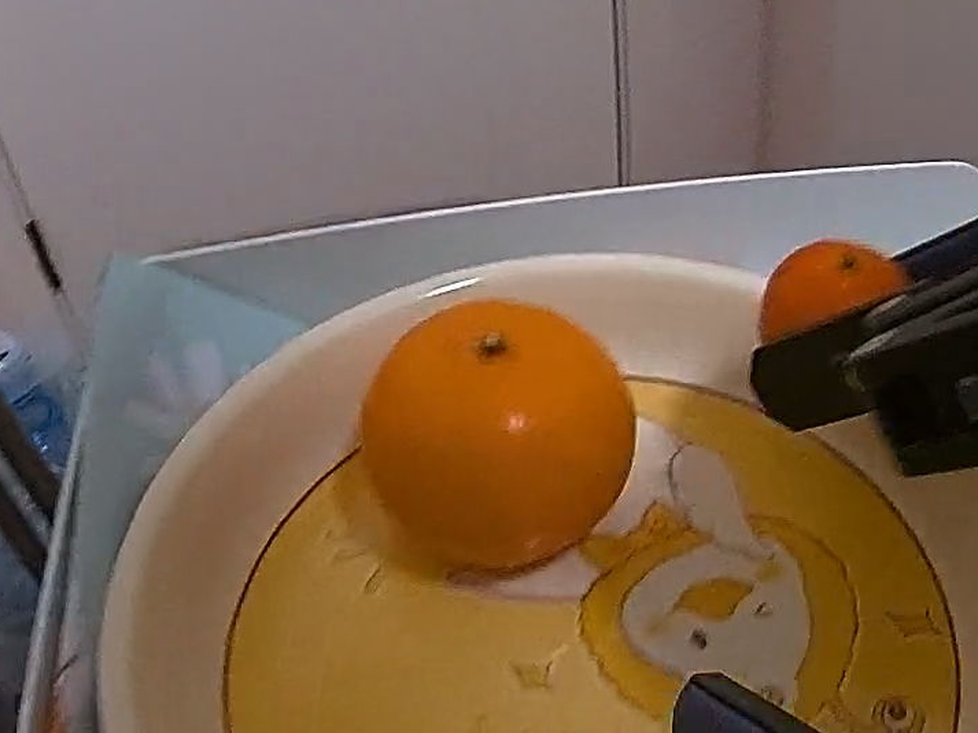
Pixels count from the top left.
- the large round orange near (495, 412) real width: 59 mm
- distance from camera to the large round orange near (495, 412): 209 mm
